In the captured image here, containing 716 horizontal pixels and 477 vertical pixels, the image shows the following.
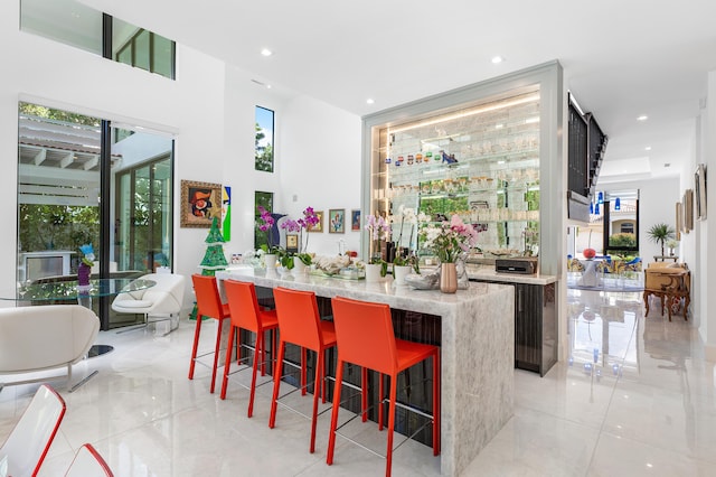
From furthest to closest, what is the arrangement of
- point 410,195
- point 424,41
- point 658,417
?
point 410,195
point 424,41
point 658,417

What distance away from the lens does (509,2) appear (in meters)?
2.90

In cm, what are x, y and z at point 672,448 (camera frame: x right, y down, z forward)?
(201, 134, 241)

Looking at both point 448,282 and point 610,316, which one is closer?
point 448,282

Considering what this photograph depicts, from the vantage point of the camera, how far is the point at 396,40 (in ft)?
11.5

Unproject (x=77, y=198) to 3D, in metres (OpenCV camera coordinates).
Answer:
(-3.78, -0.54, 5.11)

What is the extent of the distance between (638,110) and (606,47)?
7.96ft

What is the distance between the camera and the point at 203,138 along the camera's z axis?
6352 mm

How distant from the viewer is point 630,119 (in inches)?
228

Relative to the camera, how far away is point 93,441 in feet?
8.11

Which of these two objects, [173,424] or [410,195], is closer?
[173,424]

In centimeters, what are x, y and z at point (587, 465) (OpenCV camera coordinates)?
(136, 134, 224)

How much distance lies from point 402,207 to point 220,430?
6.72 ft

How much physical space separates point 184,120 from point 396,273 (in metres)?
5.02

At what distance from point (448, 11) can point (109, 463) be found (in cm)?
391

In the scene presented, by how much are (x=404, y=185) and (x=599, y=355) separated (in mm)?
3207

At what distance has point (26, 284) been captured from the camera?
4363mm

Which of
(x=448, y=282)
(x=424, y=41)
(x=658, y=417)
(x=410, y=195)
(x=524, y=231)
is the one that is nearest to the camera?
(x=448, y=282)

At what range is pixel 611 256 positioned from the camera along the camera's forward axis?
39.2 ft

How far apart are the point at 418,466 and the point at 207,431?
4.74ft

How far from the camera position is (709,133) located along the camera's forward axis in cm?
423

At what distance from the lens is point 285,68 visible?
4.17 meters
